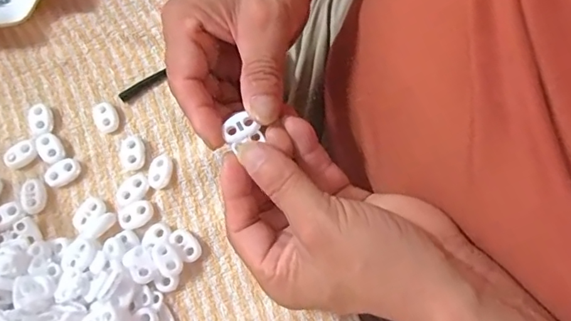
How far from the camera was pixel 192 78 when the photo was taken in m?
0.264

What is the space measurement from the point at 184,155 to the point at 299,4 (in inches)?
4.84

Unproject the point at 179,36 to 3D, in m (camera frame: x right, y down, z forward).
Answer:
(-0.058, -0.068, 0.264)

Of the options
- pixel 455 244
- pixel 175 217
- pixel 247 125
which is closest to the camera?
pixel 455 244

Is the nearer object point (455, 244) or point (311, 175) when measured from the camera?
point (455, 244)

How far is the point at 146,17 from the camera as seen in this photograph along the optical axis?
35.4 cm

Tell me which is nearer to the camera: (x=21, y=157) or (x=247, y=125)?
(x=247, y=125)

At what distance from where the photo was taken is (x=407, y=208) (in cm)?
26.3

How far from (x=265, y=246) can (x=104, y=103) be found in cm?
15.8

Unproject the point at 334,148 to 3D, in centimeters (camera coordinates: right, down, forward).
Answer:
(3.3, -0.8, 32.8)

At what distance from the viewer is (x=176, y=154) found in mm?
320

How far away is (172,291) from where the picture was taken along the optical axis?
290mm

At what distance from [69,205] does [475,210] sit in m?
0.246

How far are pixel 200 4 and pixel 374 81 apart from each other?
108 millimetres

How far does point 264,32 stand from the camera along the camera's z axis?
0.873ft

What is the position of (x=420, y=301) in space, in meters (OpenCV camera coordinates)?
(0.061, 0.064, 0.220)

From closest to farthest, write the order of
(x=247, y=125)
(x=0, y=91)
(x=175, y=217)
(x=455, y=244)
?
(x=455, y=244) < (x=247, y=125) < (x=175, y=217) < (x=0, y=91)

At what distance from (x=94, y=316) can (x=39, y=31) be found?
211mm

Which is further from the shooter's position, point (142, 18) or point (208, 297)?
point (142, 18)

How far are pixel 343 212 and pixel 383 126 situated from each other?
7.2 cm

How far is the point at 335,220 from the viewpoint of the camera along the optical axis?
22.7 centimetres

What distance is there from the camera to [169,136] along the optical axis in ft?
1.068

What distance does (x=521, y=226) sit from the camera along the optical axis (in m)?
0.231
